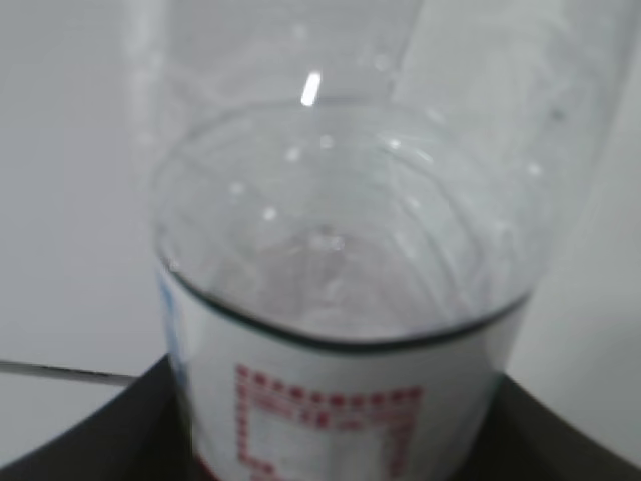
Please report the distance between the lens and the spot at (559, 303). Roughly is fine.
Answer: Around 28 cm
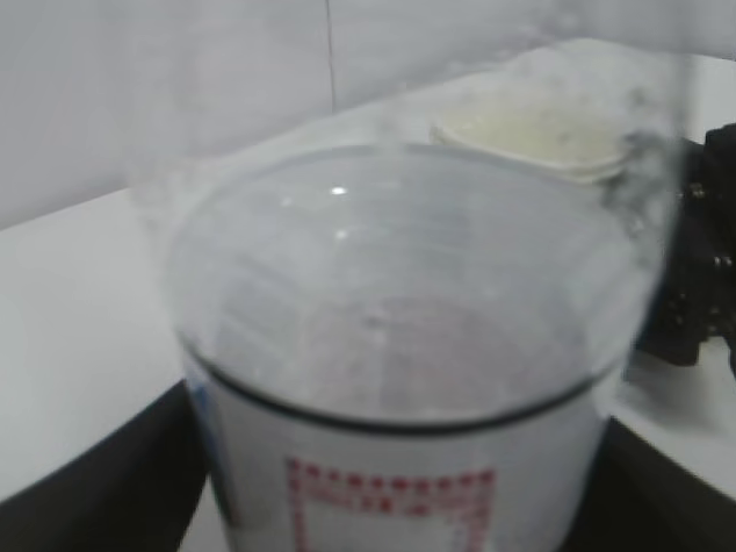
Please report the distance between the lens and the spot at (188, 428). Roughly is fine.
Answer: Around 11 cm
